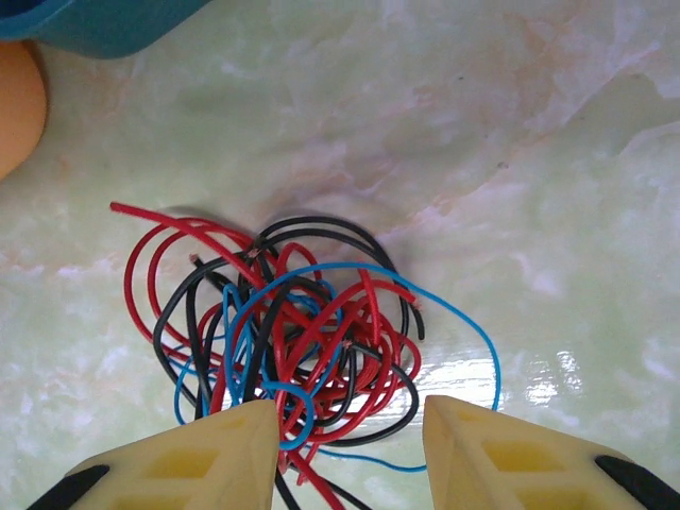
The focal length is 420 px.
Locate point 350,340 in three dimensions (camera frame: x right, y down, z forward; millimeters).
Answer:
(3, 36, 177)

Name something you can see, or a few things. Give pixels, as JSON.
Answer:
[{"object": "cables", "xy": [288, 328]}]

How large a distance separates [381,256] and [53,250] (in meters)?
0.18

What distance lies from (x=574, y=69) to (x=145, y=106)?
0.20 metres

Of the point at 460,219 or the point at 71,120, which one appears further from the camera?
the point at 71,120

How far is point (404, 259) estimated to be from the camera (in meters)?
0.20

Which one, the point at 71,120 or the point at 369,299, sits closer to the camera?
the point at 369,299

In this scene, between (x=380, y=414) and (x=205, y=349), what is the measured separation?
0.305 ft

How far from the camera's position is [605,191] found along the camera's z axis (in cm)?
17.7

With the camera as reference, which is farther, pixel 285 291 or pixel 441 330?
pixel 441 330

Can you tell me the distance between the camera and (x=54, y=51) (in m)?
0.21

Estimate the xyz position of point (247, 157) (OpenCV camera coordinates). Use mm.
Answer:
(-47, -48, 202)

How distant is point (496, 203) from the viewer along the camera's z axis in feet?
0.61

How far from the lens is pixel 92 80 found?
209mm

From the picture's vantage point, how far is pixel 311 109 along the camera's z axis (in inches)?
7.60

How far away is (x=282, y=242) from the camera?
205mm

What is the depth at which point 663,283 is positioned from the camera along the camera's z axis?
0.18m

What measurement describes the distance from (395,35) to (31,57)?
0.18m
